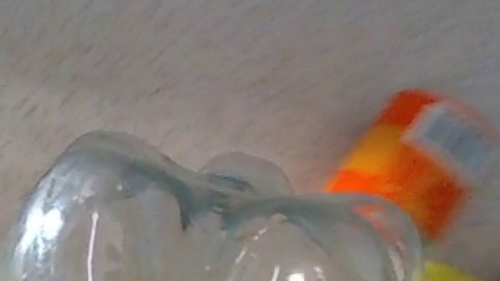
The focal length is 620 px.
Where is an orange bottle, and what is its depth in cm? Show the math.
Location: (418, 158)
Endpoints: (368, 131), (467, 196)
Size in the image = √((467 - 368)² + (196 - 131)²) = 118 px
True size ≈ 5.2 cm
Distance = focal length · true size / size in the image = 620 · 5.2 / 118 = 27.3 cm
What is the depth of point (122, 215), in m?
0.072
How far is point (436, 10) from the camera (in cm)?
38.8
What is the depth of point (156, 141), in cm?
32.7
